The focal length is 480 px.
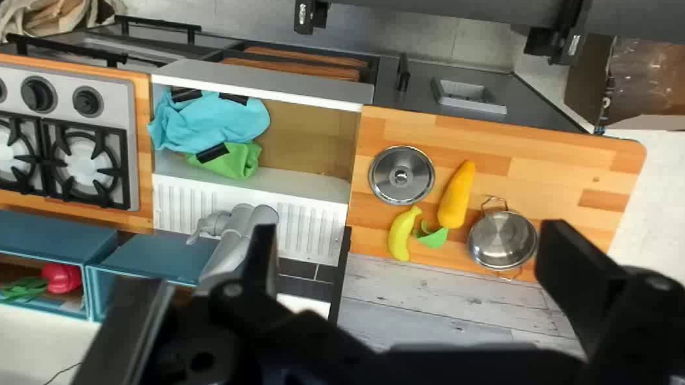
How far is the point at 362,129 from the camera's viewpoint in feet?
2.341

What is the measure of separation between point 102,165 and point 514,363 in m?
0.852

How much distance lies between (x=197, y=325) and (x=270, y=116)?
0.737 metres

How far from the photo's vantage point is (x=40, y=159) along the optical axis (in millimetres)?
821

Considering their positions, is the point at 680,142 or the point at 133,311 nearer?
the point at 133,311

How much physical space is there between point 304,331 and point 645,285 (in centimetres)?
8.4

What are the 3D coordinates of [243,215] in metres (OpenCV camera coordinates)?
(-0.164, 0.038, 0.791)

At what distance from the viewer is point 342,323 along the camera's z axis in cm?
62.6

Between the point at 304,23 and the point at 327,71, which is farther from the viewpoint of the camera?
the point at 327,71

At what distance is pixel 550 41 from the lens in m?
0.503

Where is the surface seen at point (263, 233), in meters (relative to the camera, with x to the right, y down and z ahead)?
(-0.024, 0.013, 0.146)

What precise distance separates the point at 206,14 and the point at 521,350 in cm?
130.9

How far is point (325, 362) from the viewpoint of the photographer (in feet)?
0.273

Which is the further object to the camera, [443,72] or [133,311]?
[443,72]

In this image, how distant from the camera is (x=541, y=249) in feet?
0.532

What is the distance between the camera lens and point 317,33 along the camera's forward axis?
121.5cm

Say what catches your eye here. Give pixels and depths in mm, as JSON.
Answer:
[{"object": "lid", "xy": [400, 175], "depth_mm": 730}, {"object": "silver pot", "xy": [502, 238], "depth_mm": 719}, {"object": "green leaves", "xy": [433, 237], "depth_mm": 726}, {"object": "banana", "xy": [400, 232], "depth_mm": 748}, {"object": "long yellow toy", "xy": [456, 200], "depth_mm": 699}, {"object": "upright panel", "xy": [425, 291], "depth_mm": 708}]

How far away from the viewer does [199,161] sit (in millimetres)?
834
